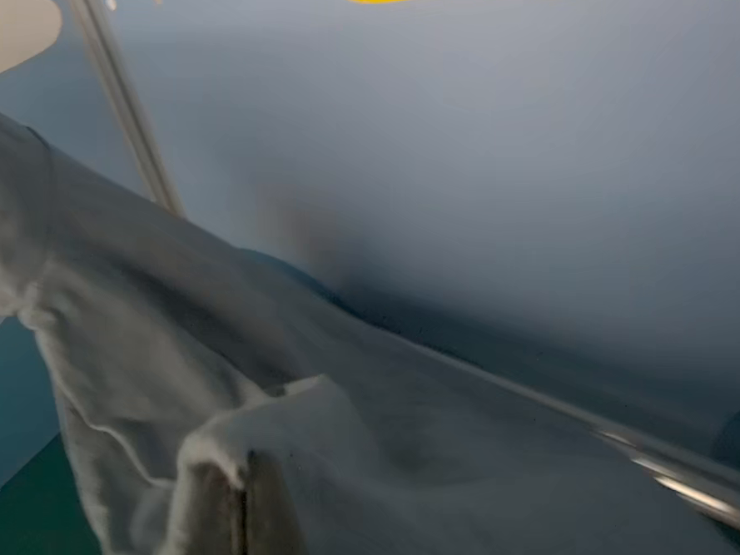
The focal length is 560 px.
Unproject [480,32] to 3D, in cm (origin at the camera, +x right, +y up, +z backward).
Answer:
(8.6, 18.9, -46.4)

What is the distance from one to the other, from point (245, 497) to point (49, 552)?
0.805 metres

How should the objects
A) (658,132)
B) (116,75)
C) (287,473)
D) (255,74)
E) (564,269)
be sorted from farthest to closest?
(116,75) > (255,74) > (564,269) > (658,132) > (287,473)

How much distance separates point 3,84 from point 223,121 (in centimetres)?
32.7

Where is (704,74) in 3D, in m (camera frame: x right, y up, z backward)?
(0.208, 0.128, -0.409)

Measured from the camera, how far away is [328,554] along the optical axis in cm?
12.4

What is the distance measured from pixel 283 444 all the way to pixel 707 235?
0.445 meters

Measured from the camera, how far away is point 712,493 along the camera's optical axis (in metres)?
0.588

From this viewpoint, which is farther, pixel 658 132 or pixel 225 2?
pixel 225 2

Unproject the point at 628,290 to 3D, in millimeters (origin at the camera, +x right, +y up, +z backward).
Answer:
(206, -3, -549)

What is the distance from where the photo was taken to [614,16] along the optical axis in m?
0.411

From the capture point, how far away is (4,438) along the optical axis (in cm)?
80.9

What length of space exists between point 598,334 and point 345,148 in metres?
0.291

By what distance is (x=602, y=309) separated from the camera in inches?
22.79

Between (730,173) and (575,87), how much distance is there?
0.108 meters

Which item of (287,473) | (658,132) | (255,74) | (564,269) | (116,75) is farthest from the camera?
(116,75)

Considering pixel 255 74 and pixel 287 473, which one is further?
pixel 255 74

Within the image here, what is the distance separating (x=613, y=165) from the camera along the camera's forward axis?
1.583 feet

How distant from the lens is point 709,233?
47.9 centimetres

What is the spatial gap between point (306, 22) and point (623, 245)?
1.113ft

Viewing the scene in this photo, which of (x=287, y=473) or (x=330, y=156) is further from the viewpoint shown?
(x=330, y=156)

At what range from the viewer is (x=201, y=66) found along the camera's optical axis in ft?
2.234

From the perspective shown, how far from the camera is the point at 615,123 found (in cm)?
46.0
